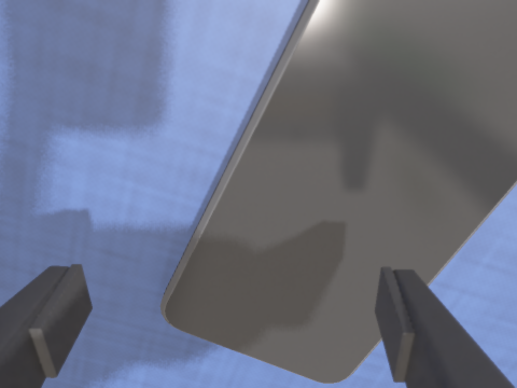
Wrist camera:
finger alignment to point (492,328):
87 mm to the right; 49 mm down
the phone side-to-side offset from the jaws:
37 mm to the right
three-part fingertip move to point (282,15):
11 mm to the right; 54 mm up; 39 mm forward
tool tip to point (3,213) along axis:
40 mm
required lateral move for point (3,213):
left
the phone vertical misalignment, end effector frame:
17 mm up
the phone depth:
119 mm
